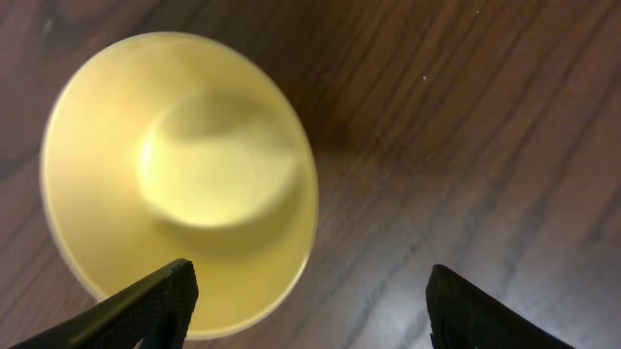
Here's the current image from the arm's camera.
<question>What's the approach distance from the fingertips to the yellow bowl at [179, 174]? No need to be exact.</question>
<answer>81 millimeters</answer>
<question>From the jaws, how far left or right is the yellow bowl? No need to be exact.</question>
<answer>left 69 millimeters</answer>
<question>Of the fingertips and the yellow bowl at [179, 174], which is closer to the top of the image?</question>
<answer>the yellow bowl at [179, 174]</answer>
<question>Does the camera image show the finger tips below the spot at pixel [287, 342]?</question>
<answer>no</answer>
